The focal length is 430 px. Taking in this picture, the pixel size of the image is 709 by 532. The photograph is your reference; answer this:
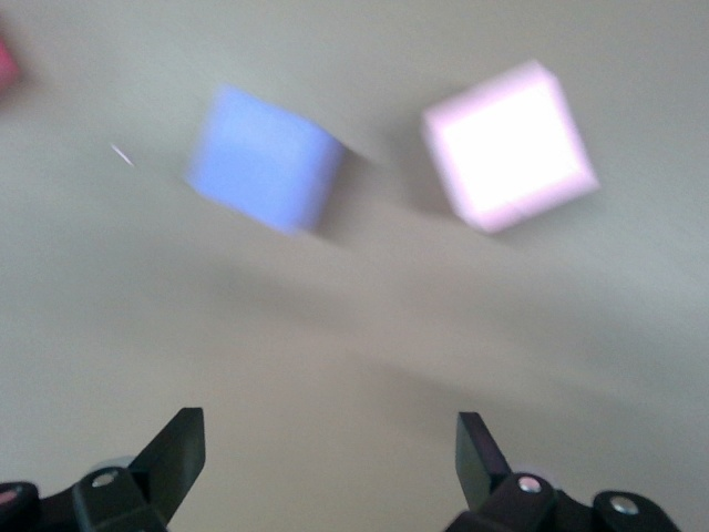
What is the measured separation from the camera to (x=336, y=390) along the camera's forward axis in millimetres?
310

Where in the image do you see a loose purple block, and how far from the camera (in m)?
[265,162], 0.232 m

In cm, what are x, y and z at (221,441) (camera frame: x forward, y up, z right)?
(32.7, -13.1, -10.5)

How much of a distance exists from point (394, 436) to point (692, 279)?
0.724ft

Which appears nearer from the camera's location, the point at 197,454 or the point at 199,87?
the point at 197,454

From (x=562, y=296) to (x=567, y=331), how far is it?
2.4 centimetres

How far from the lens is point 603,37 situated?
0.840 ft

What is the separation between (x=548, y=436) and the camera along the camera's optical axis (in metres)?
0.29

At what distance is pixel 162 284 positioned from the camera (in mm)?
315

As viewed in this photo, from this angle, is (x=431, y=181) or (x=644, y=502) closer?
(x=644, y=502)

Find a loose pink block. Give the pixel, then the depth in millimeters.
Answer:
[506,145], 210 millimeters

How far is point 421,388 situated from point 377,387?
3.1 cm

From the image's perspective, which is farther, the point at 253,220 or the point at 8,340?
the point at 8,340

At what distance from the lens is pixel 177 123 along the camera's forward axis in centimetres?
29.7

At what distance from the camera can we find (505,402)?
29.5 centimetres

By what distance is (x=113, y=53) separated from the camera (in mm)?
295

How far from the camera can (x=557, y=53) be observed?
260 millimetres

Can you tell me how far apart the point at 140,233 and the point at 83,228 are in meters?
0.05

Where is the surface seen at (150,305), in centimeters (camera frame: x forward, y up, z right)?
(31.9, -2.6, -15.5)
